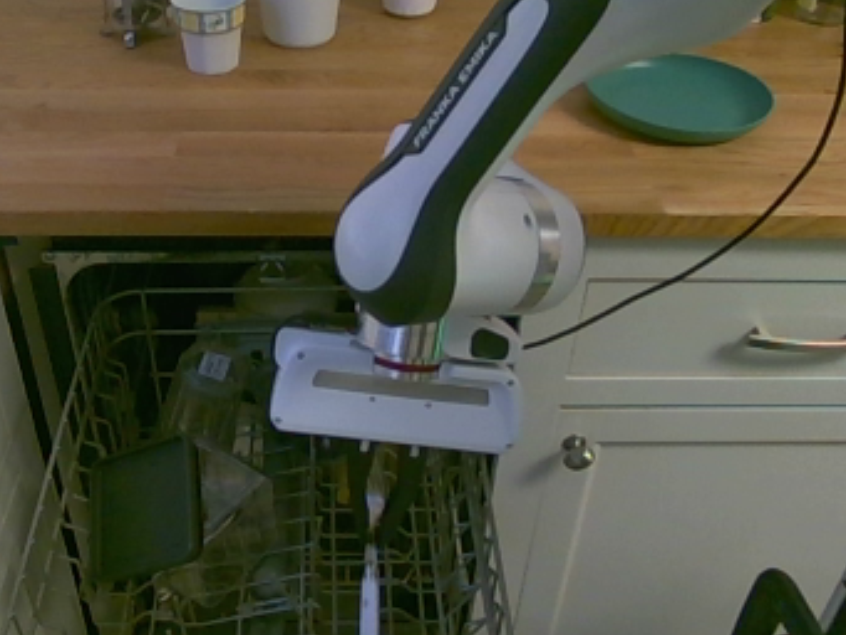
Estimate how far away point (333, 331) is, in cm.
77.5
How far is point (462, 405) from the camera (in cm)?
77.8
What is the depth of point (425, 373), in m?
0.761
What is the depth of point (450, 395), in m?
0.778
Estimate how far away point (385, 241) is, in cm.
60.2
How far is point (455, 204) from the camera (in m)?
0.579
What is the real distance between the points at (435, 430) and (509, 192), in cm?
22.0
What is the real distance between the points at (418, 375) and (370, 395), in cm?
4.2
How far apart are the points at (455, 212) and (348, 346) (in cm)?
21.1
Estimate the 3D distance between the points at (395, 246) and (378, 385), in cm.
20.1
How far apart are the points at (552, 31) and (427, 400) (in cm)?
33.1
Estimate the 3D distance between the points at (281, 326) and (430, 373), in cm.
12.2
